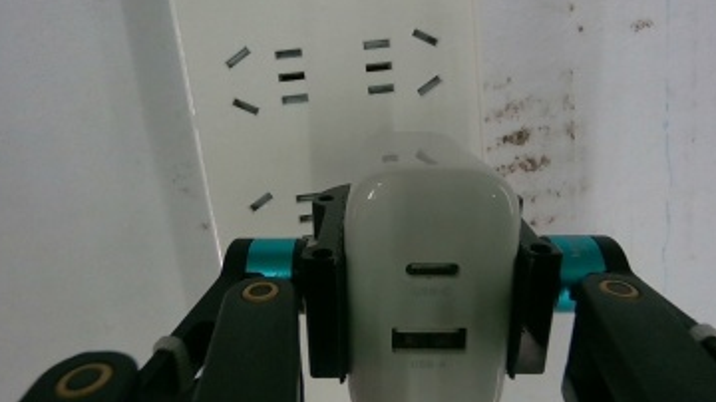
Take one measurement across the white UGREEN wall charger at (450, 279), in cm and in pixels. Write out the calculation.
True span ≈ 2.9 cm
Edges: (349, 279), (512, 279)
Span in pixels = 512 - 349 = 163 px
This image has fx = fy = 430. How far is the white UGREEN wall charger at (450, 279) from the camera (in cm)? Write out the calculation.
Distance from the camera = focal length * true span / span in pixels = 430 * 2.9 / 163 = 7.7 cm
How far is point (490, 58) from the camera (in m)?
0.155
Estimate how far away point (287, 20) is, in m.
0.121
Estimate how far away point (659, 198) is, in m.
0.170
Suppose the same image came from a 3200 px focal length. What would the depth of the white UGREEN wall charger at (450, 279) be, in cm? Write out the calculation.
Distance from the camera = focal length * true span / span in pixels = 3200 * 2.9 / 163 = 56.9 cm
